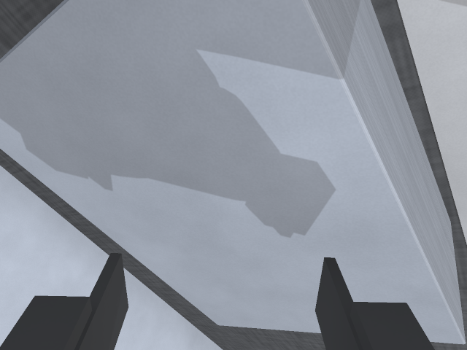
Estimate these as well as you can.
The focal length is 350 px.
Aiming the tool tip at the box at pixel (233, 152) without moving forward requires 0 cm right and 4 cm up.
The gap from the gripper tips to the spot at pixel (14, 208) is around 30 cm.
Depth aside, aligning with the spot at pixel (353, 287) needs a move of 6 cm right and 3 cm down.
